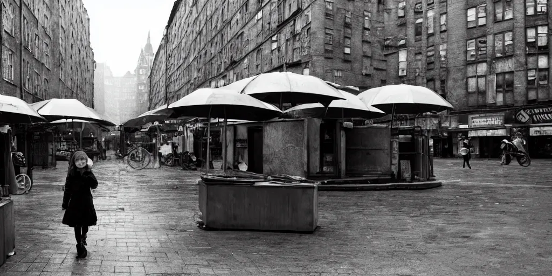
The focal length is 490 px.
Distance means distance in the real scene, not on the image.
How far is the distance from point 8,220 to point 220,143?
613 inches

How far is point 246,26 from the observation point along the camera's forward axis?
5166 centimetres

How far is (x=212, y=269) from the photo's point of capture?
15.9ft

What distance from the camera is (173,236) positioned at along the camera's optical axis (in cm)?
657

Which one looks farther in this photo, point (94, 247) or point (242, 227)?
point (242, 227)

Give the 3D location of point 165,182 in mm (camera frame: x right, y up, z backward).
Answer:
(-3515, -1411, -15586)

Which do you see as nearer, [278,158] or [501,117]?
[278,158]

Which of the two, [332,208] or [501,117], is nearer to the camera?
[332,208]

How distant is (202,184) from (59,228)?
6.94 ft

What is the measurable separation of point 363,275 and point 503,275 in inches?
54.0

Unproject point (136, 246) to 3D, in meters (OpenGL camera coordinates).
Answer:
(-1.67, -1.30, -5.89)

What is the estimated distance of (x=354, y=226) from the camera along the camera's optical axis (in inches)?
300

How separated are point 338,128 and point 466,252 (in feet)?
26.1

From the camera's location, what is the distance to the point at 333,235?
271 inches

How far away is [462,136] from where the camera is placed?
4106 centimetres

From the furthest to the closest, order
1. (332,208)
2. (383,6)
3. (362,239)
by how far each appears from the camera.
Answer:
1. (383,6)
2. (332,208)
3. (362,239)

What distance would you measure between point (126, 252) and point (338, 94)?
6862 mm

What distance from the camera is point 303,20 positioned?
40125 mm

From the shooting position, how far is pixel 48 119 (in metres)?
17.8

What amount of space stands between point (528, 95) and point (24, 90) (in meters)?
35.5

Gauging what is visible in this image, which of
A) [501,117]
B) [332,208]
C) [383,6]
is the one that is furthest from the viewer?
[383,6]

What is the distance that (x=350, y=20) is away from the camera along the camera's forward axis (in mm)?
41625

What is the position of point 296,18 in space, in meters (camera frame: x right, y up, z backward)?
(1.74, 10.06, -41.22)
